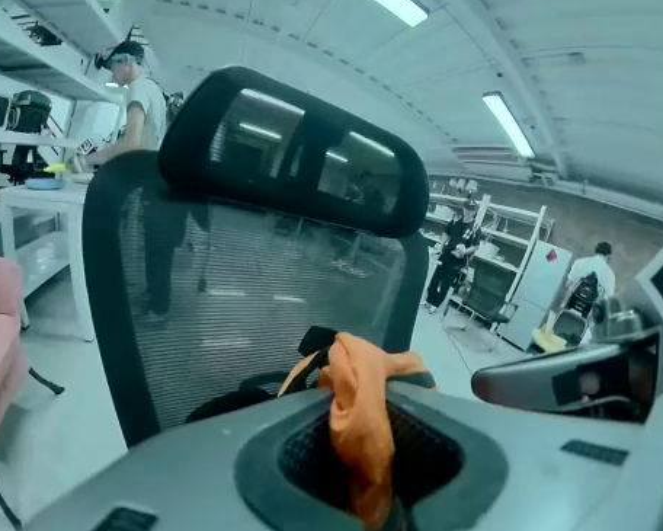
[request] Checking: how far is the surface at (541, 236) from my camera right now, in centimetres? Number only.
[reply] 270.1
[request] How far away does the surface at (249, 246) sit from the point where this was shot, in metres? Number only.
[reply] 0.285
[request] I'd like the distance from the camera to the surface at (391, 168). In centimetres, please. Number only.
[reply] 31.6
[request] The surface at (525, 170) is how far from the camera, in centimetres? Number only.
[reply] 268.9
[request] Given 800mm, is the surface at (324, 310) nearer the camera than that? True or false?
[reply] True
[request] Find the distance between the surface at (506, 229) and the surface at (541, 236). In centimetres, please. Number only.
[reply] 62.0
